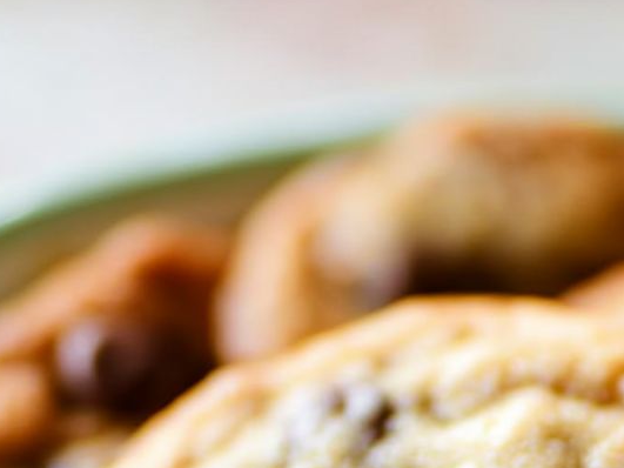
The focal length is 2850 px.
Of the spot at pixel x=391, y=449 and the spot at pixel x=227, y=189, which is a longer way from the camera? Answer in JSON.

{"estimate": "spot at pixel x=227, y=189"}

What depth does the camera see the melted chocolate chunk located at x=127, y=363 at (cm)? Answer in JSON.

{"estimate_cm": 31.7}

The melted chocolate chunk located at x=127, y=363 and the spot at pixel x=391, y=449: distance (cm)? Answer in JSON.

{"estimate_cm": 4.9}

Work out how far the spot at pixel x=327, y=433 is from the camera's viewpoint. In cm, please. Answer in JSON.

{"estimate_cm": 28.3}

